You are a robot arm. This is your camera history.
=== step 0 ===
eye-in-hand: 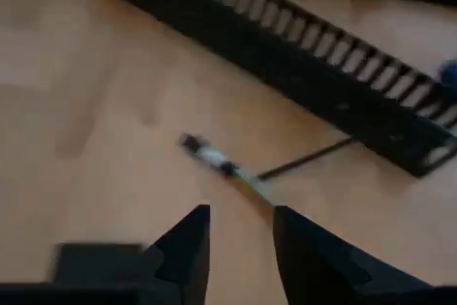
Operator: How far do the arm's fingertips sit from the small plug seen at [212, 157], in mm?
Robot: 128 mm
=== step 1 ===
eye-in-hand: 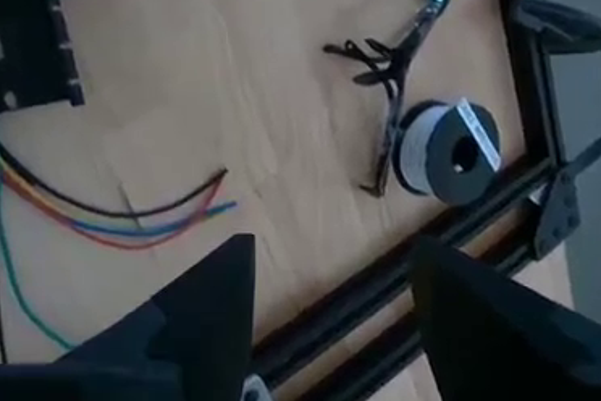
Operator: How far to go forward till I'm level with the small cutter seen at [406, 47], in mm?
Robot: 246 mm
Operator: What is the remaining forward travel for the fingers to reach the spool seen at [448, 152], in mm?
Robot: 225 mm
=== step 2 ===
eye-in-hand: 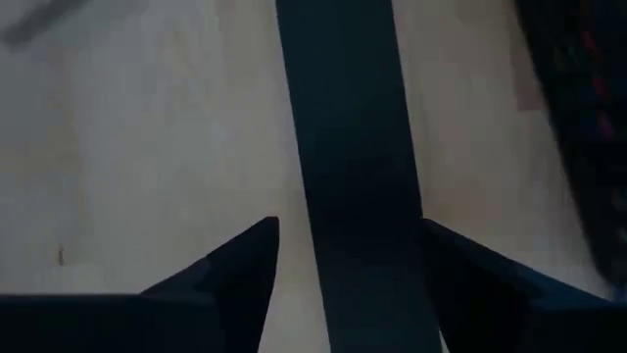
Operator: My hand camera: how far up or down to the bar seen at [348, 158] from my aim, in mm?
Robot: 12 mm up
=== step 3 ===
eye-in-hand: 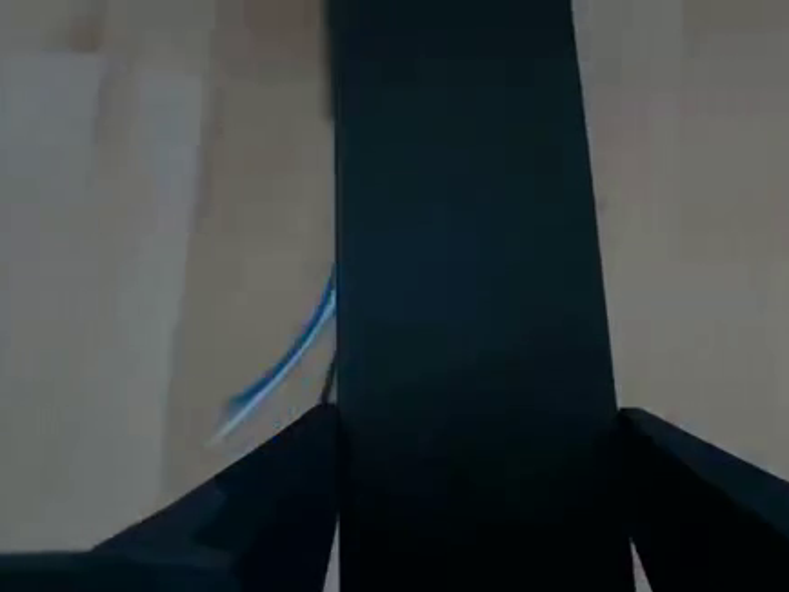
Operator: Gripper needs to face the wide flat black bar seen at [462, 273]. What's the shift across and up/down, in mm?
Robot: 3 mm left / 29 mm up
